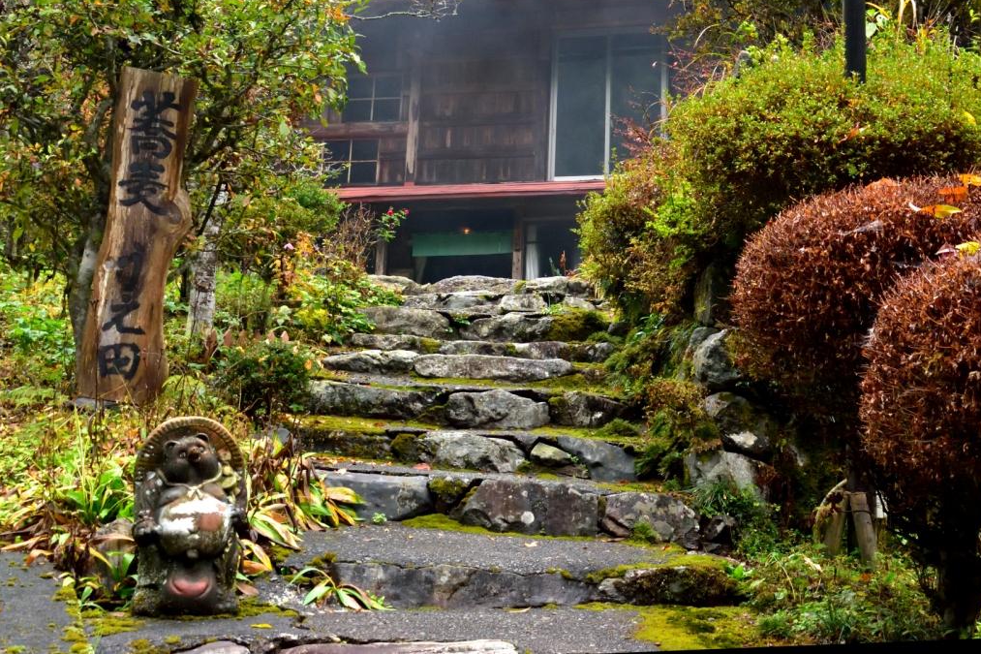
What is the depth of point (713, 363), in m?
5.496
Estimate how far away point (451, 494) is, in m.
5.027
